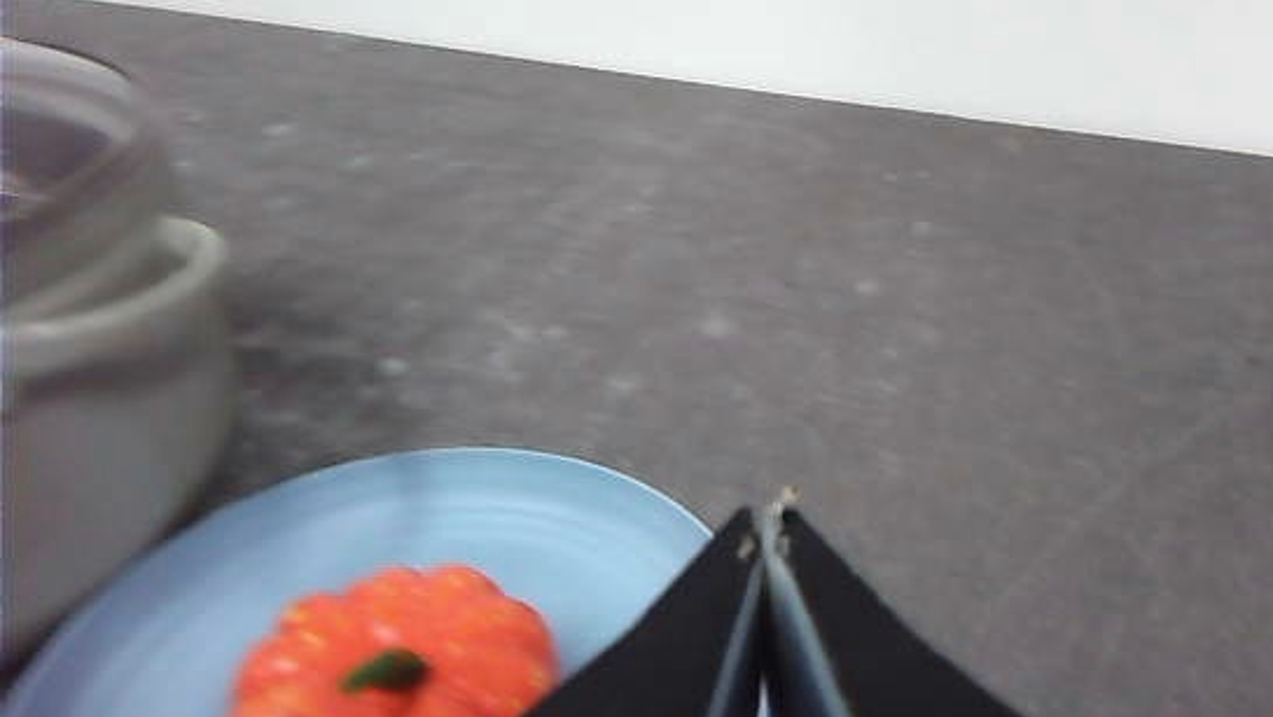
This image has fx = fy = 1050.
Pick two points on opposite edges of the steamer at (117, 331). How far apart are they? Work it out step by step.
Physical size ≈ 16.7 cm
Endpoints: (117, 71), (117, 568)
Size in the image = 568 - 71 = 497 px
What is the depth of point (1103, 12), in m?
0.705
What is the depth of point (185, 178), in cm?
61.3
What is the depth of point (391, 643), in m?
0.260
